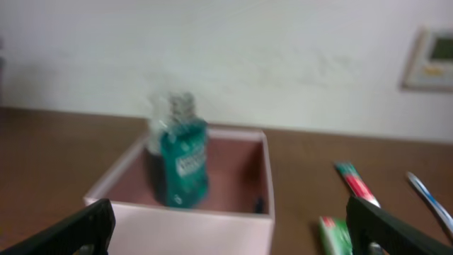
- Moving leftward in the image from the toothbrush at pixel [441, 211], is the gripper heading away from or toward the toothpaste tube at pixel [345, 167]?
- Toward
- Suppose a pointer is wrongly resting on the toothbrush at pixel [441, 211] instead of the toothpaste tube at pixel [345, 167]. To fix it, should it slide left or right in the picture?
- Left
